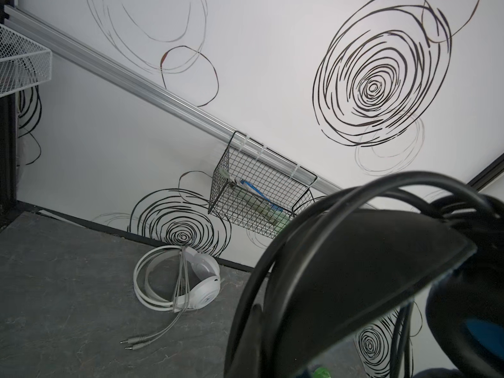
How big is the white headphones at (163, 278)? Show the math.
Physical size ≈ 22.4 cm
Edges: (132, 278), (219, 278)
Apparent size = 219 - 132 = 87 px
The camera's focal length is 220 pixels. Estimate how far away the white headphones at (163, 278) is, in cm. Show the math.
Distance from the camera = focal length * physical size / apparent size = 220 * 22.4 / 87 = 56.6 cm
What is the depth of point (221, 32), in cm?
43.1
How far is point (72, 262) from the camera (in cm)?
51.9
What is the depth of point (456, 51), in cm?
49.4
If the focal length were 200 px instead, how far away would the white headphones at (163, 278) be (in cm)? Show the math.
Distance from the camera = focal length * physical size / apparent size = 200 * 22.4 / 87 = 51.5 cm
